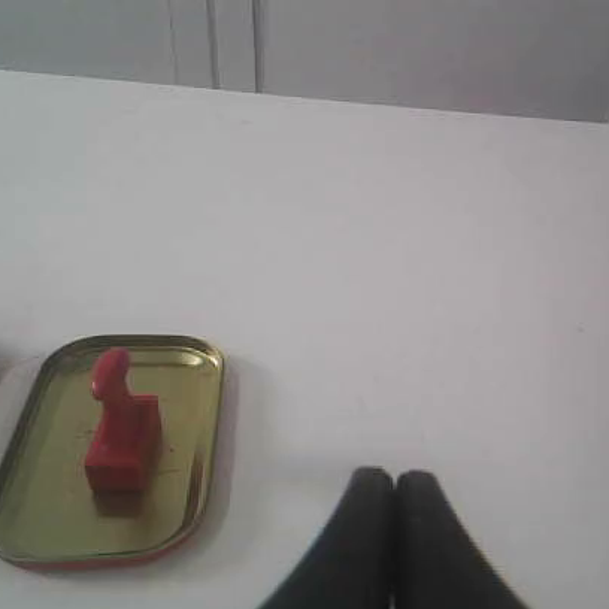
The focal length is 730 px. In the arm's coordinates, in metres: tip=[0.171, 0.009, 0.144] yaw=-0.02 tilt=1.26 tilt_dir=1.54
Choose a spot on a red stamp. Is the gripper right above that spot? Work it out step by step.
Red stamp: at (114, 433)
Spot straight below the gripper: below the picture
Offset right in the picture: about -0.117 m
Offset up in the picture: about 0.149 m
Picture right, in the arm's axes = (cos(yaw), sin(yaw)) = (cos(-0.02), sin(-0.02)) = (1.000, -0.020)
Picture up, in the arm's axes = (-sin(yaw), cos(yaw)) = (0.020, 1.000)
Move = offset right * picture right + offset up * picture up = -0.117 * (1.000, -0.020) + 0.149 * (0.020, 1.000) = (-0.114, 0.151) m
Goal = tip + move = (0.171, 0.009) + (-0.114, 0.151) = (0.057, 0.160) m
Distance to move = sqrt((-0.114)^2 + 0.151^2) = 0.189 m
Lined up (within 0.02 m)? 0.189 >= 0.02, so no
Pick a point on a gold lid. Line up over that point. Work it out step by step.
Gold lid: at (47, 515)
Spot straight below the gripper: below the picture
Offset right in the picture: about -0.140 m
Offset up in the picture: about 0.122 m
Picture right, in the arm's axes = (cos(yaw), sin(yaw)) = (cos(-0.02), sin(-0.02)) = (1.000, -0.020)
Picture up, in the arm's axes = (-sin(yaw), cos(yaw)) = (0.020, 1.000)
Move = offset right * picture right + offset up * picture up = -0.140 * (1.000, -0.020) + 0.122 * (0.020, 1.000) = (-0.138, 0.125) m
Goal = tip + move = (0.171, 0.009) + (-0.138, 0.125) = (0.033, 0.134) m
Distance to move = sqrt((-0.138)^2 + 0.125^2) = 0.186 m
Lined up before the move (within 0.02 m)? 0.186 >= 0.02, so no
